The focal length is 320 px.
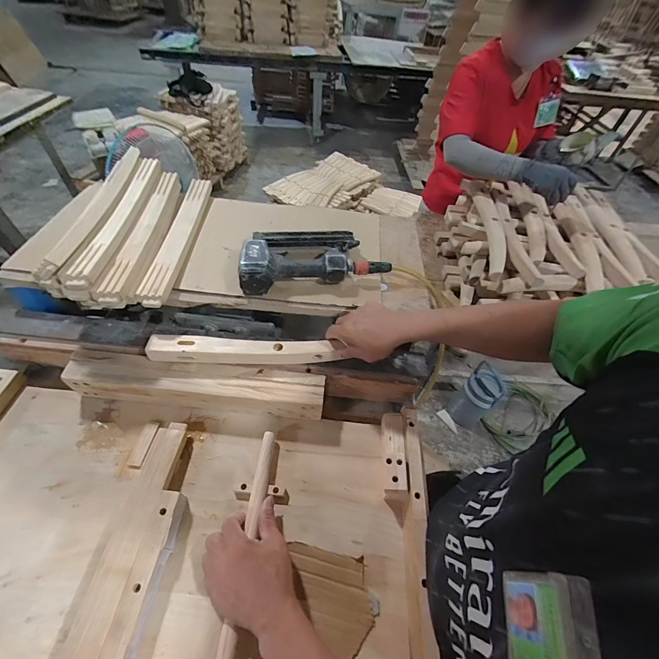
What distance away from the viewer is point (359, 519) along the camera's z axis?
51.4 cm

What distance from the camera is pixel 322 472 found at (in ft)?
1.83

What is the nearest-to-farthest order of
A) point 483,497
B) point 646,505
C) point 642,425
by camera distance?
point 646,505
point 642,425
point 483,497

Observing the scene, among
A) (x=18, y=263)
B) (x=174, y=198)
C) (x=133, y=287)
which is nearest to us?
(x=133, y=287)

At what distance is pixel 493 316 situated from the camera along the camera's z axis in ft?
1.49

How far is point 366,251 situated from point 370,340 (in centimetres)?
27.4

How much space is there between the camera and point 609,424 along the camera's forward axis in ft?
0.78

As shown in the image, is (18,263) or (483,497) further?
(18,263)

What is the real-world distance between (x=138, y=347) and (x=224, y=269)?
21.4 centimetres

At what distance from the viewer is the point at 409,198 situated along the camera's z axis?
2.48 metres

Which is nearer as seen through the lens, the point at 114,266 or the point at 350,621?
the point at 350,621

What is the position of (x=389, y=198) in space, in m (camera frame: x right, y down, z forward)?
(0.448, -0.971, 2.413)

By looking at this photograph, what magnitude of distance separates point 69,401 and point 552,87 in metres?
1.52

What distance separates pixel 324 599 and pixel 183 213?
741 millimetres

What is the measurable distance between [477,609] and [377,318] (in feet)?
1.16

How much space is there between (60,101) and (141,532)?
1.72m

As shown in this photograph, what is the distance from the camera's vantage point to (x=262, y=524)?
1.512 ft

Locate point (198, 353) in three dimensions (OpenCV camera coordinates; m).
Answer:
(-0.227, 0.041, 0.559)

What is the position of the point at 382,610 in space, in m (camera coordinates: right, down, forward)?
(0.072, 0.386, 0.445)

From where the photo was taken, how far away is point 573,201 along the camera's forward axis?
3.209 feet

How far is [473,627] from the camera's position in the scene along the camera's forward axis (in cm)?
30.3

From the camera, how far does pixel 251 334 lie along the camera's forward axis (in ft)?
2.13

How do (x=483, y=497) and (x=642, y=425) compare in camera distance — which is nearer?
(x=642, y=425)
